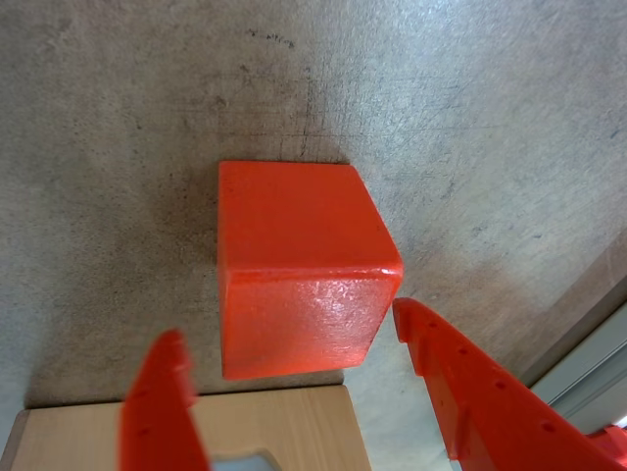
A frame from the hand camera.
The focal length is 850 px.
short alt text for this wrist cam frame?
Red block between red gripper fingers

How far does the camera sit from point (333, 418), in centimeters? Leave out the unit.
21.4

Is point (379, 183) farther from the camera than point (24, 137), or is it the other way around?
point (379, 183)

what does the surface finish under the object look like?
mottled grey-brown with dark scuffs

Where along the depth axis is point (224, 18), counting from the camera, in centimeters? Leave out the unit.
13.3

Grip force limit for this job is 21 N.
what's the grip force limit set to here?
The grip force limit is 21 N.

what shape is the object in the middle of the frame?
It's roughly a cube with flat faces.

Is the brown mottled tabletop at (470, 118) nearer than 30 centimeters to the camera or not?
Yep

